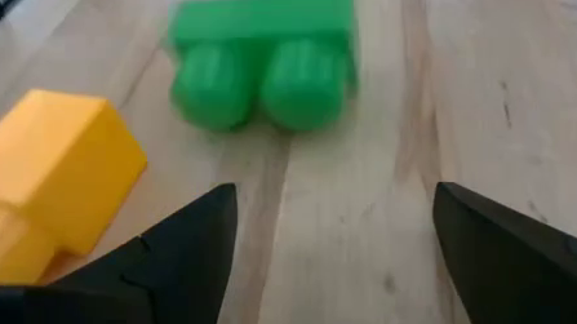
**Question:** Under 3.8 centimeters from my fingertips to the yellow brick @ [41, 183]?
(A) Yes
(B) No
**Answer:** B

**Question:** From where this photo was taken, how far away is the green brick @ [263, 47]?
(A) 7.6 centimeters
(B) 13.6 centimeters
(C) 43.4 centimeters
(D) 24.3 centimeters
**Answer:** B

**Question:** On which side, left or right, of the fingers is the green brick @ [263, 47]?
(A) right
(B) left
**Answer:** B

